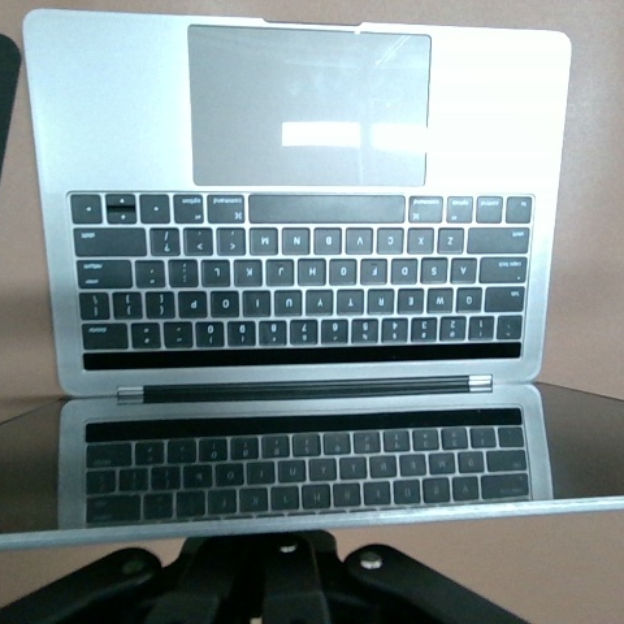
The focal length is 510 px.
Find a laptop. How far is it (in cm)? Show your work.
Location: (298, 215)
Edge pixels: (50, 267), (547, 288)
Span in the image = sqrt((547 - 50)^2 + (288 - 267)^2) = 497 px
Real span ≈ 30.0 cm
Distance from the camera = focal length * real span / span in the image = 510 * 30.0 / 497 = 30.8 cm
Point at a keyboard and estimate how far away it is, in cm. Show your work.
Location: (208, 468)
Edge pixels: (85, 474), (526, 451)
Span in the image = sqrt((526 - 85)^2 + (474 - 451)^2) = 442 px
Real span ≈ 16.7 cm
Distance from the camera = focal length * real span / span in the image = 510 * 16.7 / 442 = 19.3 cm
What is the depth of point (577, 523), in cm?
36.1
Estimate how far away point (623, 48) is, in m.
0.297
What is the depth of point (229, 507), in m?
0.153
